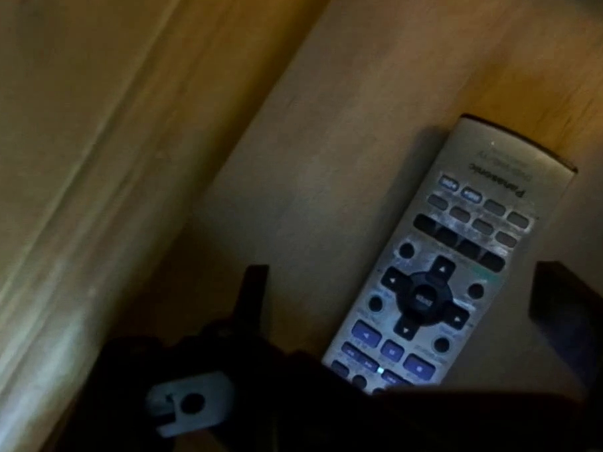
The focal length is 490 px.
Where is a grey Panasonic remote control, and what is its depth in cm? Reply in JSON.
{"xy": [497, 180], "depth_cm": 19.6}
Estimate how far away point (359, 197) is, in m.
0.23
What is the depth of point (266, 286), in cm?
14.3
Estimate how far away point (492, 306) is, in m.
0.22
